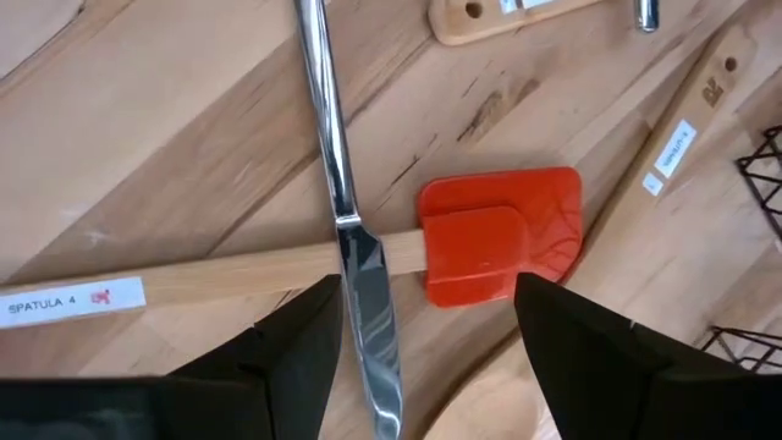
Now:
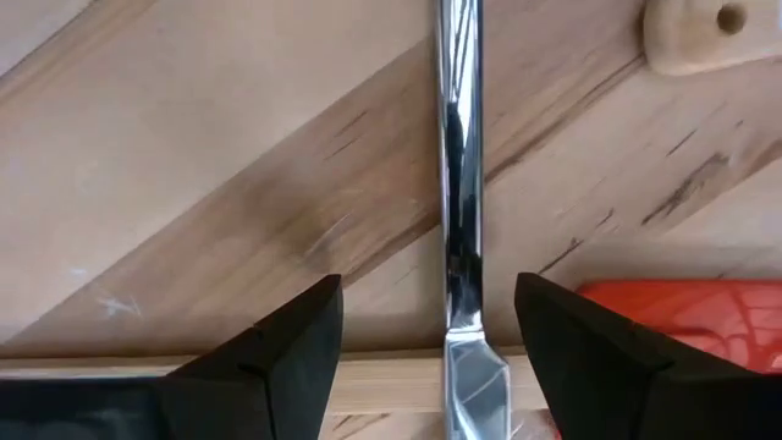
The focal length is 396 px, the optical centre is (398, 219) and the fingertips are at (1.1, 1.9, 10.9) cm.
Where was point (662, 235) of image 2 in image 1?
[472, 147]
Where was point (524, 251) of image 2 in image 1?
[382, 167]
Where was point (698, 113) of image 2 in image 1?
[476, 68]
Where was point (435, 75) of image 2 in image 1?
[303, 62]
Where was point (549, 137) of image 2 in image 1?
[383, 91]
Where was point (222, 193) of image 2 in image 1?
[171, 145]
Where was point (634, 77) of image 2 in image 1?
[431, 48]
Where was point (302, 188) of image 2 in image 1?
[226, 137]
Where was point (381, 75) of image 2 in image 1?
[267, 60]
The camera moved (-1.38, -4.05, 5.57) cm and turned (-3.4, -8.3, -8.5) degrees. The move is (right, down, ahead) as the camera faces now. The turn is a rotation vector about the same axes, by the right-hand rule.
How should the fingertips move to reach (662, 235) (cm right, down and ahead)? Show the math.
Match in image 1: (472, 147)
Lens distortion: small
Corrected for the turn = (472, 147) rotated by (3.4, 8.3, 8.5) degrees = (547, 136)
Disparity in x = 547 - 662 = -115 px
Pixels from centre = 547 - 398 = 149 px
Depth = (focal length * move right - pixels from centre * move ahead) / disparity = (396 * (-1.38) - 149 * 5.57) / (-115) = (-546.48 - 829.93) / (-115) = -1376.41 / (-115) = 12.0 cm
Right of the camera = (x - centre x) * depth / focal length = (662 - 398) * 12.0 / 396 = 8.0 cm
Down from the camera = (y - centre y) * depth / focal length = (235 - 219) * 12.0 / 396 = 0.5 cm
From the fingertips = (right, down, depth) - fingertips = (8.0, 0.5, 12.0) - (1.1, 1.9, 10.9) = (6.9, -1.4, 1.1) cm
Would closing now pinch that exact spot? no
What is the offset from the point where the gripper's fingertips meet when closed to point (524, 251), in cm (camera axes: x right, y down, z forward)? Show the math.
Match in image 1: (382, 167)
Lens distortion: small
Corrected for the turn = (382, 167) rotated by (3.4, 8.3, 8.5) degrees = (449, 145)
Disparity in y = 145 - 251 = -106 px
Pixels from centre = 145 - 219 = -74 px
Depth = (focal length * move down - pixels from centre * move ahead) / disparity = (396 * (-4.05) - (-74) * 5.57) / (-106) = (-1603.8 - (-412.18)) / (-106) = -1191.62 / (-106) = 11.2 cm
Right of the camera = (x - centre x) * depth / focal length = (524 - 398) * 11.2 / 396 = 3.6 cm
Down from the camera = (y - centre y) * depth / focal length = (251 - 219) * 11.2 / 396 = 0.9 cm
From the fingertips = (right, down, depth) - fingertips = (3.6, 0.9, 11.2) - (1.1, 1.9, 10.9) = (2.5, -1.0, 0.3) cm
Would closing now pinch that exact spot? maybe
